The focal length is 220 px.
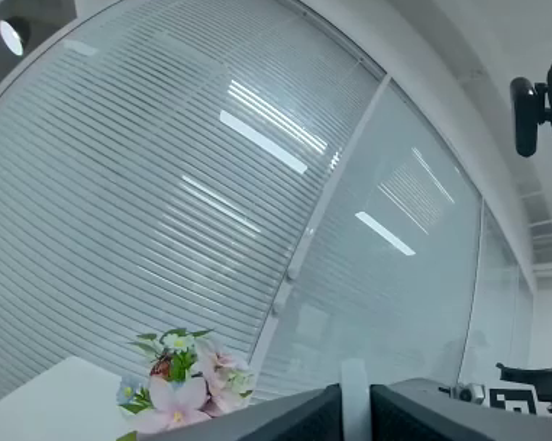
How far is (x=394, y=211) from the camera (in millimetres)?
803

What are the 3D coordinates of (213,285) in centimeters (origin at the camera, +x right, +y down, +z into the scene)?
(-16.3, 15.7, 55.8)

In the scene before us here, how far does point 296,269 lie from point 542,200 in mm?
3029

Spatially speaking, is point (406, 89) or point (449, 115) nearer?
point (406, 89)

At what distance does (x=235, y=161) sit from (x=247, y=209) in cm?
15.0

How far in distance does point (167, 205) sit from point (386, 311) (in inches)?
29.94

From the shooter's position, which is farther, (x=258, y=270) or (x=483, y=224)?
(x=483, y=224)

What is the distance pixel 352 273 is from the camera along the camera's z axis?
0.666 metres

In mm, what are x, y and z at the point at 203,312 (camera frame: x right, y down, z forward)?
(-190, 218, 529)

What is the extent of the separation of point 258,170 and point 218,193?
0.456 ft

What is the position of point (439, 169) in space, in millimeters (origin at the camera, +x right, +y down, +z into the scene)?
(864, -334, 1000)

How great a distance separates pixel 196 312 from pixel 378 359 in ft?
2.001

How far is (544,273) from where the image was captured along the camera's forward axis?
1.361m

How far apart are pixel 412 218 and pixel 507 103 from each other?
5.808 feet

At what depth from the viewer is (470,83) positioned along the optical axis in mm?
1376

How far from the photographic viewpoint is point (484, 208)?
112.1 centimetres

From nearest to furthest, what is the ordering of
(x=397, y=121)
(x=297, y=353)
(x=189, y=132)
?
(x=297, y=353)
(x=189, y=132)
(x=397, y=121)

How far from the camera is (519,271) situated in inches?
49.41

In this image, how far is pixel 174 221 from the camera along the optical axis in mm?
583

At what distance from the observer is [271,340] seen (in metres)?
0.536

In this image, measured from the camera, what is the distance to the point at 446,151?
107.2cm

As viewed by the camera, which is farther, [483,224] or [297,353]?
[483,224]

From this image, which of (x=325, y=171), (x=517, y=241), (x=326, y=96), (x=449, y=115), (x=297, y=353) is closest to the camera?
(x=297, y=353)
